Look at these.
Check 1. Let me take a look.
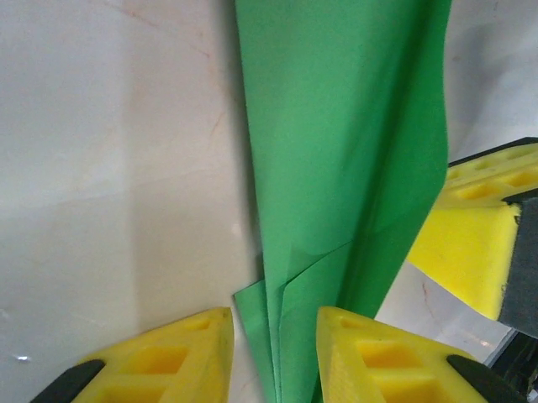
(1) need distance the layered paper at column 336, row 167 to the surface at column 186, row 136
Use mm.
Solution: about 53 millimetres
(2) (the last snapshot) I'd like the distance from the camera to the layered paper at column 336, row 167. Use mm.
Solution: about 109 millimetres
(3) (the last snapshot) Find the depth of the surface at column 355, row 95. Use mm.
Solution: about 106 millimetres
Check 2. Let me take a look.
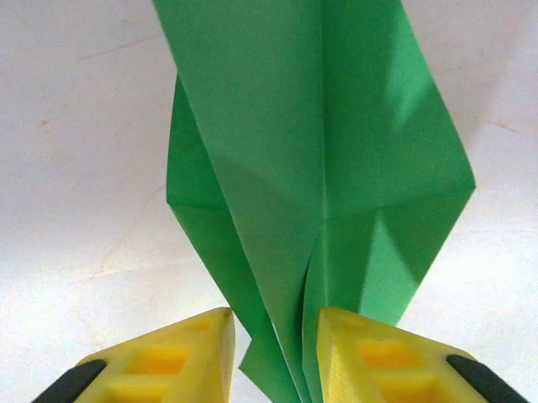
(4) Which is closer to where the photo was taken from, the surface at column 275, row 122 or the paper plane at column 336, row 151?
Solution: the surface at column 275, row 122
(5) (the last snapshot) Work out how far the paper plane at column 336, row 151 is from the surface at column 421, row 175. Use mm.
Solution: about 27 millimetres
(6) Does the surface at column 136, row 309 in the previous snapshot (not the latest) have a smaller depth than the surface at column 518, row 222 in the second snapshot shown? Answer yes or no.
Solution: yes
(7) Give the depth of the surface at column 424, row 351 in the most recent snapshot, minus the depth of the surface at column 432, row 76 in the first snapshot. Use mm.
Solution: -52 millimetres
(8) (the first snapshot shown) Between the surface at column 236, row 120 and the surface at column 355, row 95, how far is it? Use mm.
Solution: about 45 millimetres
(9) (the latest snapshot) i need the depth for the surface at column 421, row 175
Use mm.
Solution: about 99 millimetres
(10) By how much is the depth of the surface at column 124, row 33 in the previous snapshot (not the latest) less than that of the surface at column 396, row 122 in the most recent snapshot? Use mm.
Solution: 30 millimetres
